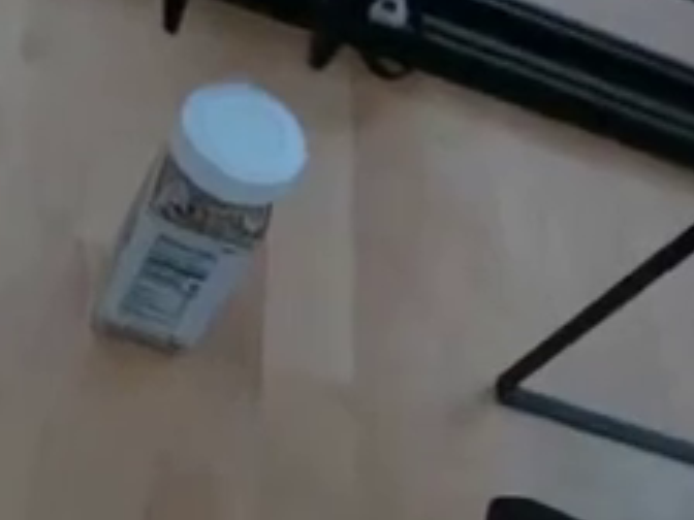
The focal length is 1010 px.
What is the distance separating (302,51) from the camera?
56.9 centimetres

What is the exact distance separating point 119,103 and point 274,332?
0.14m

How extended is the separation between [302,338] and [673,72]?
0.35m

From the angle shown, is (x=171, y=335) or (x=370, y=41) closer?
(x=171, y=335)

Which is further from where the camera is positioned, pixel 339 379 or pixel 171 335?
pixel 339 379

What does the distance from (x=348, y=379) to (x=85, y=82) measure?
188 millimetres

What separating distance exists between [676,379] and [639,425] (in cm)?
4.6

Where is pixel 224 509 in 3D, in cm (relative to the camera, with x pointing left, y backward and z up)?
(4.6, -37.4, -9.4)

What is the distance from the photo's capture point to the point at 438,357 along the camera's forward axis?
47.7 centimetres

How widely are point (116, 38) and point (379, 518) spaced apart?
0.27m

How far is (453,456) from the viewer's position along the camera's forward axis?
0.45 m

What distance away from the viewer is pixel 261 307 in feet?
1.46

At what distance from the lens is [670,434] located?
0.52 m

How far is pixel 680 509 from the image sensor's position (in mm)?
492

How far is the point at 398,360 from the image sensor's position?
1.521 feet

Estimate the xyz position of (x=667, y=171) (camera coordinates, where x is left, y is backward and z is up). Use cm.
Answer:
(-18.4, -66.0, 5.0)

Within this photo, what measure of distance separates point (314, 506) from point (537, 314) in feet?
0.59

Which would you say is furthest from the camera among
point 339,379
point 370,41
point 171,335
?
point 370,41

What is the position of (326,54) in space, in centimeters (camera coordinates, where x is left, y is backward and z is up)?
(0.8, -33.6, 6.5)

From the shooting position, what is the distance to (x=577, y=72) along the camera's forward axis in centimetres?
64.8

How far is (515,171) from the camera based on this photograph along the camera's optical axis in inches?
23.26

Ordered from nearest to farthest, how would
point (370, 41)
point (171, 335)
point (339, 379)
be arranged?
point (171, 335), point (339, 379), point (370, 41)
